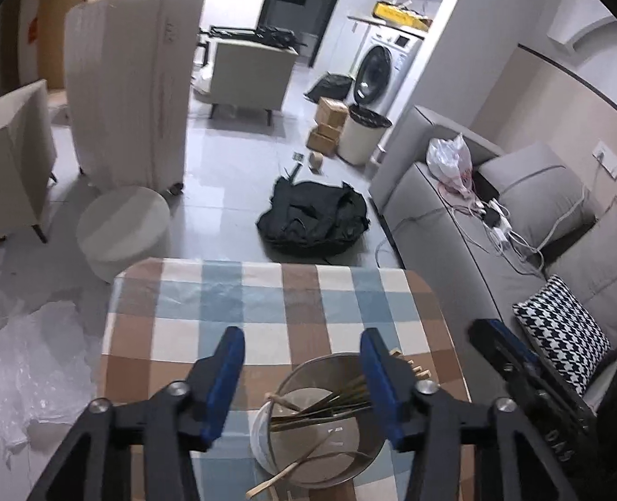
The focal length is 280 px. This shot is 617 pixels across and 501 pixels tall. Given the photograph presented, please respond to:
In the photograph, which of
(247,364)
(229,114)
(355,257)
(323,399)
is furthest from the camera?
(229,114)

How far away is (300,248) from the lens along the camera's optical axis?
2.930 ft

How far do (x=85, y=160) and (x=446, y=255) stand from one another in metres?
1.276

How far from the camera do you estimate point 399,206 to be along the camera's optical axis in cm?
106.0

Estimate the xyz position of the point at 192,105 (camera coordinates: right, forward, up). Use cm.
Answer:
(-72.3, 149.6, 93.3)

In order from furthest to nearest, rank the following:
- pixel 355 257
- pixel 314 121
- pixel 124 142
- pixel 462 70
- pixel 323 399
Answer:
pixel 314 121
pixel 462 70
pixel 355 257
pixel 124 142
pixel 323 399

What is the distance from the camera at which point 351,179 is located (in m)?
1.388

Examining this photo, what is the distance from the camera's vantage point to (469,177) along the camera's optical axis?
37.02 inches

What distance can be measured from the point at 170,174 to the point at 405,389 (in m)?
0.973

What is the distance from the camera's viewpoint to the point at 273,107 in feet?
4.768

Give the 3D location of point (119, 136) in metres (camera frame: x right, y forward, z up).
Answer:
(-0.507, 0.585, 0.318)

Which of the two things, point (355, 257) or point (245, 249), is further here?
point (355, 257)

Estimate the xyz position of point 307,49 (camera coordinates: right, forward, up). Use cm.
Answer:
(1.1, 296.4, 262.8)

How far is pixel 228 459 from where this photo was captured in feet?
0.828

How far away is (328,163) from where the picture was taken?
142.0 cm

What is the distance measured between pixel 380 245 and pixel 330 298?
2.327 feet

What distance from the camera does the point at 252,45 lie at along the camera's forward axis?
1.138 m

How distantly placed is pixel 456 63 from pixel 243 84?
118.4 cm

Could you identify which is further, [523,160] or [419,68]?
[419,68]

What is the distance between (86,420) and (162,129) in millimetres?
836

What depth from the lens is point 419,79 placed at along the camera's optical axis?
4.027ft

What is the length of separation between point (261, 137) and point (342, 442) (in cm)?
147.8

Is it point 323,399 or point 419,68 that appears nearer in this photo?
point 323,399
